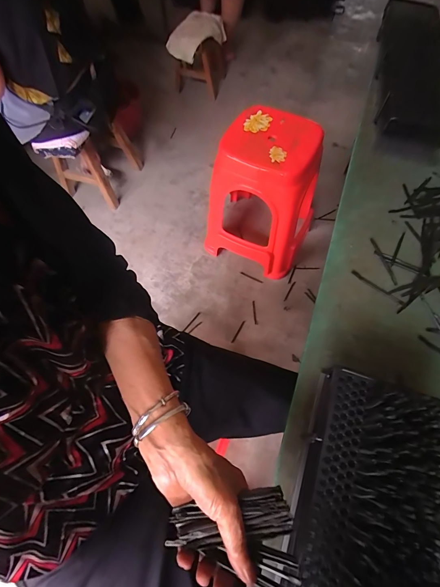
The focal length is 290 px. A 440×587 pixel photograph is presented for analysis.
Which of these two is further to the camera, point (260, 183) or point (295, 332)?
point (295, 332)

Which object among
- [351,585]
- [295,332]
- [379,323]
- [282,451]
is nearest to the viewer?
[351,585]

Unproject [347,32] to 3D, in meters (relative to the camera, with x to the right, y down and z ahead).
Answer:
(0.802, -1.630, 1.824)

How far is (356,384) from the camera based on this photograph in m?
0.357

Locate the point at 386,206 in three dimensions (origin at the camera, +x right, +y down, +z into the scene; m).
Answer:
(0.351, -0.181, 0.595)

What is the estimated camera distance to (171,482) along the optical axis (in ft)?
0.841

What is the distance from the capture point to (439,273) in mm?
522

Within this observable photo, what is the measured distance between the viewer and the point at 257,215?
136.4 centimetres

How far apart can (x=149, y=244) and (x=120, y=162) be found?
0.571 m

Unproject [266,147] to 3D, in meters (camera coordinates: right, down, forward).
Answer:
(0.147, -0.456, 0.908)

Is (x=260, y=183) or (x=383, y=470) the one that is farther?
(x=260, y=183)

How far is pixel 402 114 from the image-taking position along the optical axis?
2.082 feet

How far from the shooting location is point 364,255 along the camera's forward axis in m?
0.546

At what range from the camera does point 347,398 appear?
34.7 cm

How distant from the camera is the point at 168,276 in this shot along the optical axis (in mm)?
1235

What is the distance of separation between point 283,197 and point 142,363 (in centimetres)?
77.7

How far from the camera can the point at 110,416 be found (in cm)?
35.1

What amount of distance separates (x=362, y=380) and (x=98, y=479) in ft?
1.127

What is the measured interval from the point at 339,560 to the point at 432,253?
0.525m

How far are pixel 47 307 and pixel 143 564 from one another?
37.9 cm

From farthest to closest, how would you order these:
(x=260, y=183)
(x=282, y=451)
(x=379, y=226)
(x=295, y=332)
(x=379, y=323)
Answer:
(x=295, y=332) → (x=260, y=183) → (x=379, y=226) → (x=379, y=323) → (x=282, y=451)

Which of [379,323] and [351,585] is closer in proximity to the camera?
[351,585]

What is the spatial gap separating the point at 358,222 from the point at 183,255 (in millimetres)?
833
